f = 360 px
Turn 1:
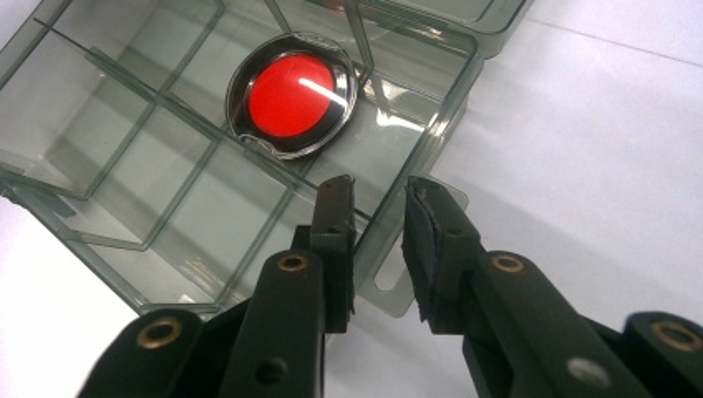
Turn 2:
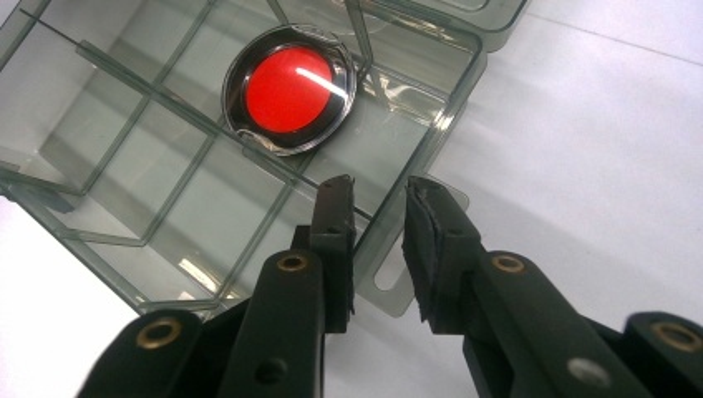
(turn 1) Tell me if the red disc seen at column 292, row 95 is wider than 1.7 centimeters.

Yes.

